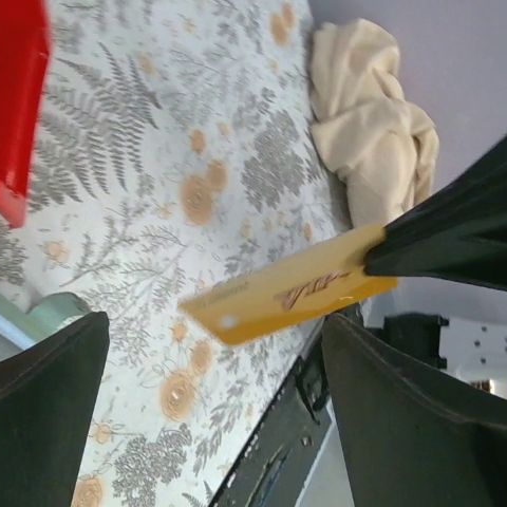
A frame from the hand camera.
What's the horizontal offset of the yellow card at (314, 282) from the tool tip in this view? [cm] 3.9 cm right.
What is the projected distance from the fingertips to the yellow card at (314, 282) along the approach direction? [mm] ~28 mm.
